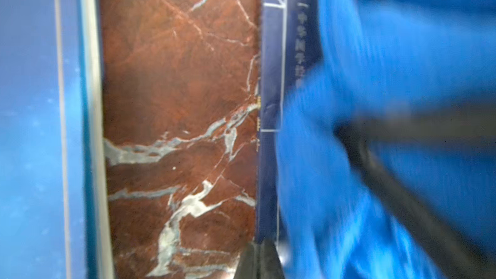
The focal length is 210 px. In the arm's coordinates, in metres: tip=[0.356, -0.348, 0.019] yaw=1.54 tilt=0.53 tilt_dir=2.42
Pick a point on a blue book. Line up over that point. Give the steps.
Blue book: pixel (36, 260)
Spot straight below the gripper: (252, 239)
Offset right in the image ≈ -0.074 m
Offset up in the image ≈ 0.017 m, after correcting for the viewing angle (in raw pixels, the point is below the landing spot)
Image right, in the arm's axes = (cos(yaw), sin(yaw)) = (cos(1.54), sin(1.54)) = (0.031, 1.000)
Image up, in the arm's axes = (-sin(yaw), cos(yaw)) = (-1.000, 0.031)
Move = offset right × image right + offset up × image up = -0.074 × (0.031, 1.000) + 0.017 × (-1.000, 0.031) = (-0.019, -0.073) m
Goal = tip + move = (0.356, -0.348) + (-0.019, -0.073) = (0.337, -0.421) m
Length of the move = √((-0.019)² + (-0.073)²) = 0.075 m
Lined up already (within 0.02 m)? 0.075 ≥ 0.02, so no
